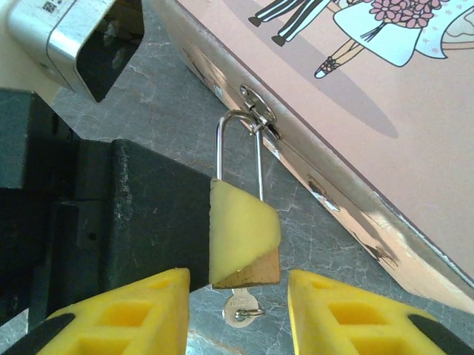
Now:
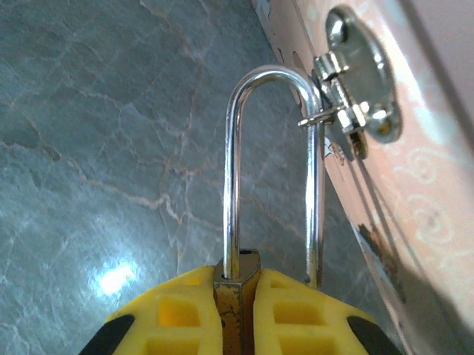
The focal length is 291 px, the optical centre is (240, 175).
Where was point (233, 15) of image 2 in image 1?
[162, 75]
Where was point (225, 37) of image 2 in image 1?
[160, 86]
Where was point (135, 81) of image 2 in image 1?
[118, 124]
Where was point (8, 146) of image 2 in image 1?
hidden
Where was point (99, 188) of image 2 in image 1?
hidden
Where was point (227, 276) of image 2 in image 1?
on the gripper
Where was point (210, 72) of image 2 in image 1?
[157, 105]
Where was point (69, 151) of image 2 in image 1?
hidden
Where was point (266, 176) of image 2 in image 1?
[200, 146]
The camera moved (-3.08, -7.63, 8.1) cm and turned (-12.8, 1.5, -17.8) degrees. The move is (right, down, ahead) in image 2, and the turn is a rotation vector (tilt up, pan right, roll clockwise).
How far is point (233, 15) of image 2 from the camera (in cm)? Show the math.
In image 1: (162, 75)
Lens distortion: small
Corrected for the turn = (162, 75) rotated by (12.8, -1.5, 17.8) degrees = (194, -29)
Shift in y = -29 − 15 = -44 px
Pixels from centre = -29 − 175 = -204 px
Depth = (focal length × move down − pixels from centre × move ahead) ÷ shift = (291 × (-7.63) − (-204) × 8.1) ÷ (-44) = (-2220.33 − (-1652.4)) ÷ (-44) = -567.93 ÷ (-44) = 12.9 cm
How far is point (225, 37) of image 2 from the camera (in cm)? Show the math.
In image 1: (160, 86)
Lens distortion: small
Corrected for the turn = (160, 86) rotated by (12.8, -1.5, 17.8) degrees = (188, -17)
Shift in y = -17 − 37 = -54 px
Pixels from centre = -17 − 175 = -192 px
Depth = (focal length × move down − pixels from centre × move ahead) ÷ shift = (291 × (-7.63) − (-192) × 8.1) ÷ (-54) = (-2220.33 − (-1555.2)) ÷ (-54) = -665.13 ÷ (-54) = 12.3 cm
